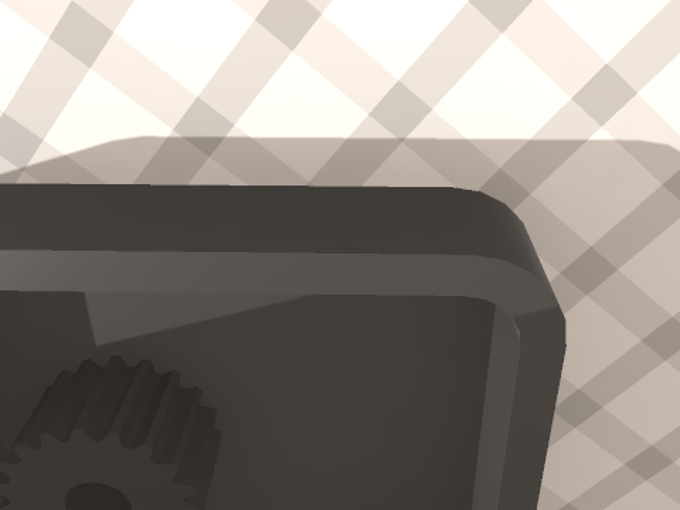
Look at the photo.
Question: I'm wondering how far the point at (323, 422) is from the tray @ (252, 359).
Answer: 17 mm

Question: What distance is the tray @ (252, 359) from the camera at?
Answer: 109 mm

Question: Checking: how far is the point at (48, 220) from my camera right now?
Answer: 88 mm

